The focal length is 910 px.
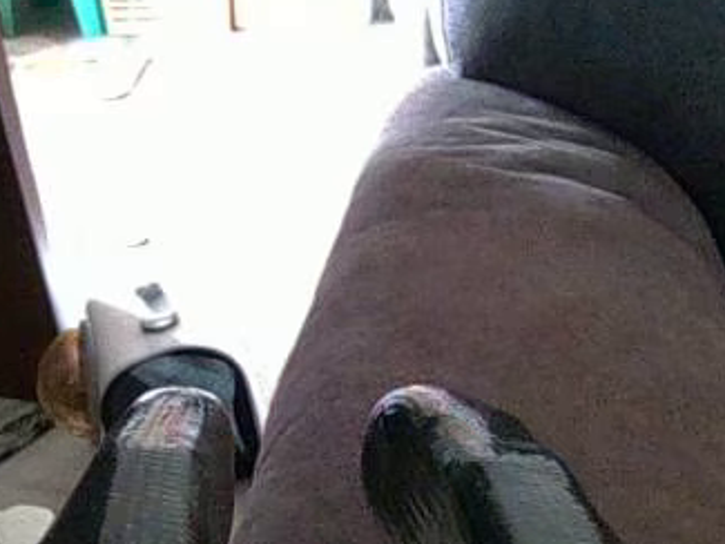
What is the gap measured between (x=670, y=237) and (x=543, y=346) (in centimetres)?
21.6

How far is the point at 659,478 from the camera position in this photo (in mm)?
392

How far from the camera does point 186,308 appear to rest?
105.4 centimetres

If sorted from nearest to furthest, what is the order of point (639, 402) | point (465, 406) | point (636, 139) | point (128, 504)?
point (128, 504), point (465, 406), point (639, 402), point (636, 139)

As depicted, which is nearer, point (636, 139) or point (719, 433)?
point (719, 433)

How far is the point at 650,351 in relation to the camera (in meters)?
0.470

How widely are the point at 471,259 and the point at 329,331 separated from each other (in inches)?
3.66

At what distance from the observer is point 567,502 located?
73 mm

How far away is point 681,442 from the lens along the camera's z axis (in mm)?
419

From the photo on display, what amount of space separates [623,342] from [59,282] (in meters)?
0.876

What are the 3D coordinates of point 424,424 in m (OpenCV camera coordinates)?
(0.006, 0.015, 0.088)

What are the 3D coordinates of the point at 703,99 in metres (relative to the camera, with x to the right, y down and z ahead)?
(0.244, -0.124, 0.705)

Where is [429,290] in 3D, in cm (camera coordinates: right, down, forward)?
(3.4, 1.0, 49.0)

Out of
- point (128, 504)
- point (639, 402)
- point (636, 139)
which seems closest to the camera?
point (128, 504)

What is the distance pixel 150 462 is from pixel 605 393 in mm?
380

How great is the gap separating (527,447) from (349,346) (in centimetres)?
37.8

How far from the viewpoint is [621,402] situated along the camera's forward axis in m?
0.427

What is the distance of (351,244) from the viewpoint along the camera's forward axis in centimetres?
58.0

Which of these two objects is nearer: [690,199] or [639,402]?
[639,402]

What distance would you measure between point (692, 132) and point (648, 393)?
1.095ft

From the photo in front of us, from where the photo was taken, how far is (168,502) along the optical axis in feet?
0.228

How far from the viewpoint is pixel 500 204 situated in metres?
0.579
